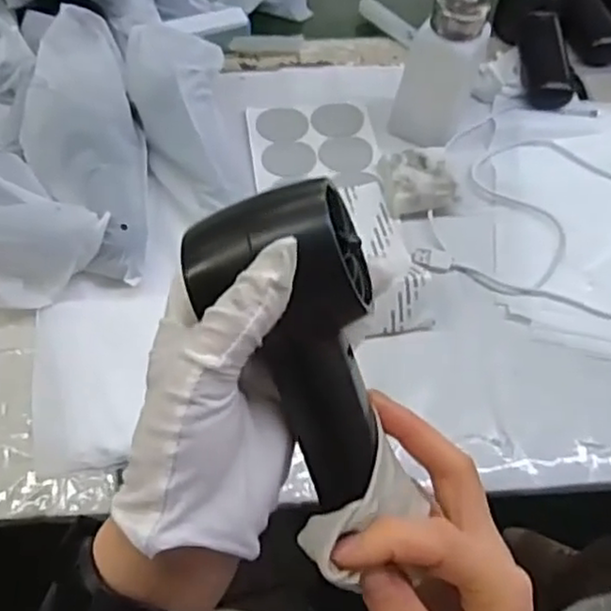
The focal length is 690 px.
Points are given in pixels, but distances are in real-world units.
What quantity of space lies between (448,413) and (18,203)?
0.340m

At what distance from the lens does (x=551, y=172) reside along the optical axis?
1.997ft

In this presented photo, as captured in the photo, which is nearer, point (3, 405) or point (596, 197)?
point (3, 405)

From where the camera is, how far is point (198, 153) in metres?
0.526

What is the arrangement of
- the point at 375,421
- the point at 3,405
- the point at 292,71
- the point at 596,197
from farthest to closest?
the point at 292,71 > the point at 596,197 > the point at 3,405 > the point at 375,421

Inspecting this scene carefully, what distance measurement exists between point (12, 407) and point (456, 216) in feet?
1.222

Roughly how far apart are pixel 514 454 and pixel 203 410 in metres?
0.301

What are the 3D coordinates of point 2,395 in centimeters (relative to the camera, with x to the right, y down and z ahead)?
(-21.1, 6.2, 46.6)

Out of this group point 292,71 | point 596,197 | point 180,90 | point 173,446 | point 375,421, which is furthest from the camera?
point 292,71

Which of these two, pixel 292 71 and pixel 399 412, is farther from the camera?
pixel 292 71

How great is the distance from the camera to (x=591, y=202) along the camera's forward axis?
1.934ft

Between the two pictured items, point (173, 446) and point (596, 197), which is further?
point (596, 197)

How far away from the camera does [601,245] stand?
1.867 feet

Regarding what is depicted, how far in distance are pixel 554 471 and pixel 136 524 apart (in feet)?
1.035

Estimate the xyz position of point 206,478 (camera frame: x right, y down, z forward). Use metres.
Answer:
(-0.036, 0.062, 0.247)

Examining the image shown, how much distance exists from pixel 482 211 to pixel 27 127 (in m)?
0.373

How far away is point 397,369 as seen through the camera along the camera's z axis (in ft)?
1.626

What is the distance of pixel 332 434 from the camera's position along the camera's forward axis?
273 millimetres

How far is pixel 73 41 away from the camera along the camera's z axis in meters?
0.531

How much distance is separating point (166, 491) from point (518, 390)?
12.92 inches

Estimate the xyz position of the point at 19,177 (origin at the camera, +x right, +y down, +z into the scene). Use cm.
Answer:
(-21.4, -9.6, 50.0)

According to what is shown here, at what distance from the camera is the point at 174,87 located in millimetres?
530

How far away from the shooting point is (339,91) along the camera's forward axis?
0.647 meters
